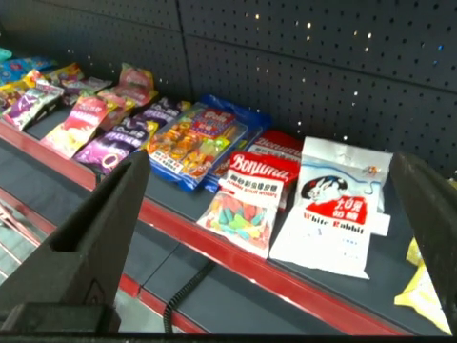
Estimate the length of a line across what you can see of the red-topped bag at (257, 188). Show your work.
Physical size ≈ 16.5 cm
Endpoints: (231, 241), (273, 156)
Apparent size = √((273 − 231)² + (241 − 156)²) = 95 px
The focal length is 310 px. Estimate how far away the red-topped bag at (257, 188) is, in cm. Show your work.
Depth = focal length × physical size / apparent size = 310 × 16.5 / 95 = 53.8 cm
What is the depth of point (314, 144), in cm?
54.6
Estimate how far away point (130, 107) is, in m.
0.749
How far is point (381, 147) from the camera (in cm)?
60.0
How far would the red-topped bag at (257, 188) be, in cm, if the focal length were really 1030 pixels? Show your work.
Depth = focal length × physical size / apparent size = 1030 × 16.5 / 95 = 178.9 cm
